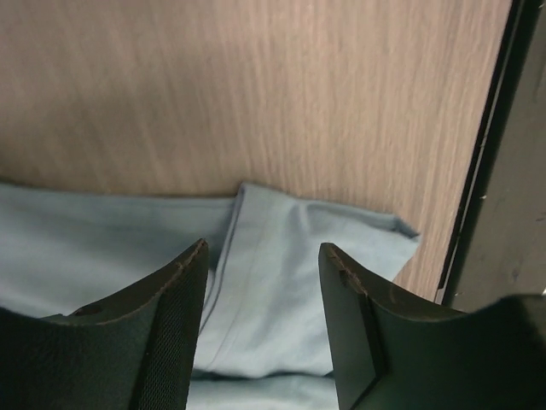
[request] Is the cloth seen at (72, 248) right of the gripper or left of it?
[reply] left
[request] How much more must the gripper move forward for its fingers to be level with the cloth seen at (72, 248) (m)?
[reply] 0.025 metres
